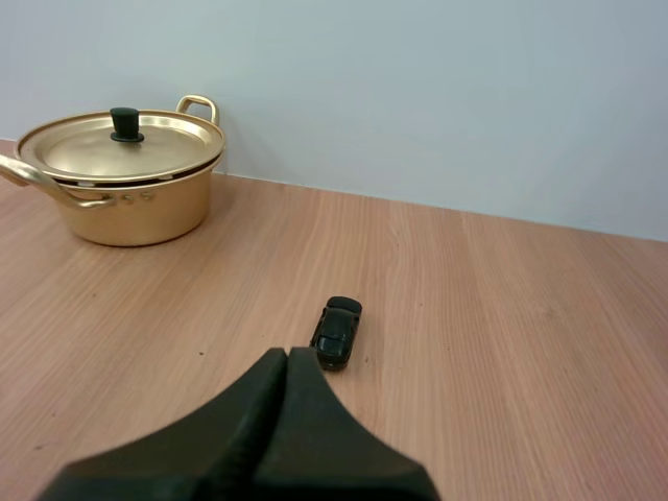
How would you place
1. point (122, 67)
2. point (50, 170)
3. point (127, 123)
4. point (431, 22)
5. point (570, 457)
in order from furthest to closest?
point (122, 67) > point (431, 22) > point (127, 123) > point (50, 170) > point (570, 457)

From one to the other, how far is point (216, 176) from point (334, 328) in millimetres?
293

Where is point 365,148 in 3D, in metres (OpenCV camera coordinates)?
(0.033, -0.119, 0.454)

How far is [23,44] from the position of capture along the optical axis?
43.6 centimetres

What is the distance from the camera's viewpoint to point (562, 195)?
17.94 inches

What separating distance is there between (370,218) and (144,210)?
225 mm

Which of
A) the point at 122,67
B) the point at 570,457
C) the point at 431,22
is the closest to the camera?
the point at 570,457

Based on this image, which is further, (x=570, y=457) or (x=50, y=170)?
(x=50, y=170)

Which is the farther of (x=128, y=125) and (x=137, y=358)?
(x=128, y=125)

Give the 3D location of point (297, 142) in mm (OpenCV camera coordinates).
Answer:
(-44, -128, 460)

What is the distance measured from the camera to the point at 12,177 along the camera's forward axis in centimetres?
29.3

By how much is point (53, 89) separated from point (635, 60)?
1.997 ft

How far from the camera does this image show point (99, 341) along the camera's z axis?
270 mm

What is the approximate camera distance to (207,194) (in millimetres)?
386

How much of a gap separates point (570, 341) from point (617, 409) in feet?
0.198

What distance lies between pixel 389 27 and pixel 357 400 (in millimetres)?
335

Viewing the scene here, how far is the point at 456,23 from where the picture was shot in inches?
14.66

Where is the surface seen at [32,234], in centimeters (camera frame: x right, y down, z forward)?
(-27.2, -1.8, 35.9)

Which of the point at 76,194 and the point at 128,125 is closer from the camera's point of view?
the point at 76,194

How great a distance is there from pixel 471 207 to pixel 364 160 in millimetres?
138

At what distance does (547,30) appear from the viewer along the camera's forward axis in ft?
1.204

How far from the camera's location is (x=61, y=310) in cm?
28.9

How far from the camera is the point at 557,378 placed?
0.286m
